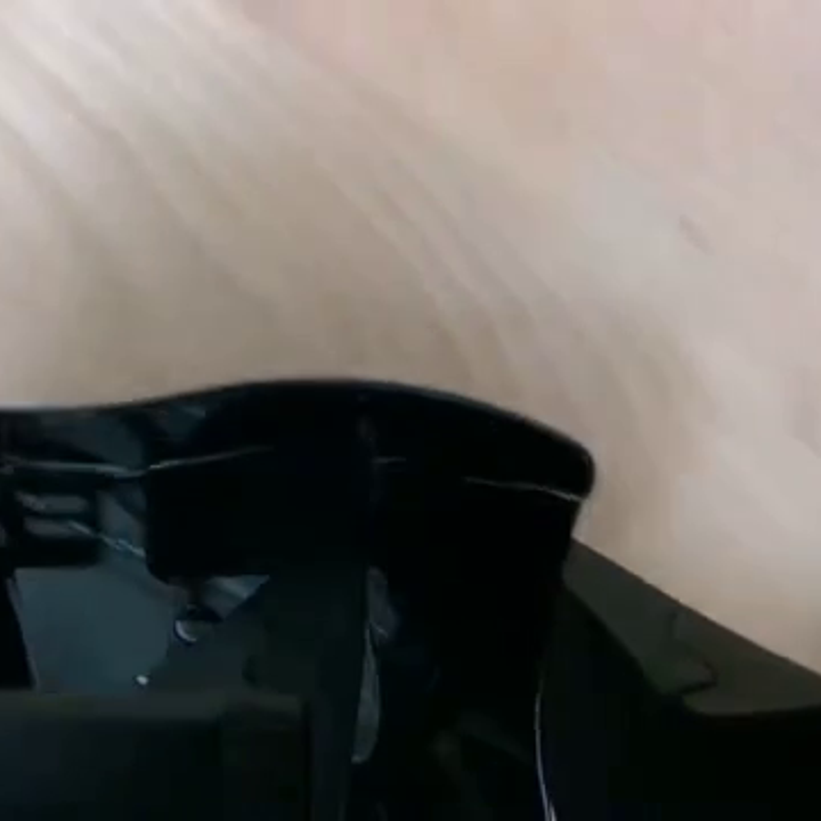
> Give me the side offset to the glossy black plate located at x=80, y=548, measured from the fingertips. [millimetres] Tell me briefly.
Close to 52 millimetres left.
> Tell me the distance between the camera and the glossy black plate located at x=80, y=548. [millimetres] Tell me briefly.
110 millimetres from the camera.
